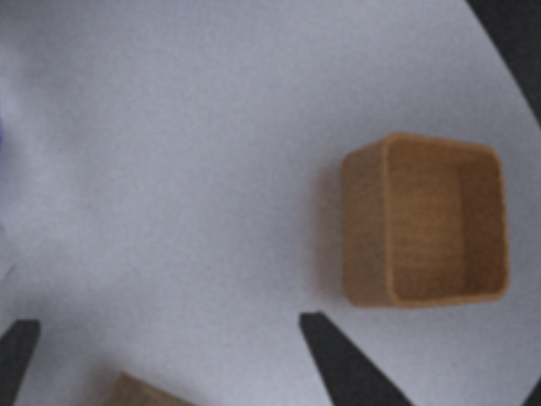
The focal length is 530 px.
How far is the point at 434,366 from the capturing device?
1.016ft

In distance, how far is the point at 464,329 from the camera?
0.324 m

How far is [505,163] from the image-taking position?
1.195 ft

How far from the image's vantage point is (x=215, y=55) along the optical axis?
275 millimetres

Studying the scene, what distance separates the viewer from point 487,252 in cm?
30.9

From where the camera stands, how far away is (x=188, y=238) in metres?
0.254

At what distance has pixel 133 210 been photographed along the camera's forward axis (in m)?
0.244
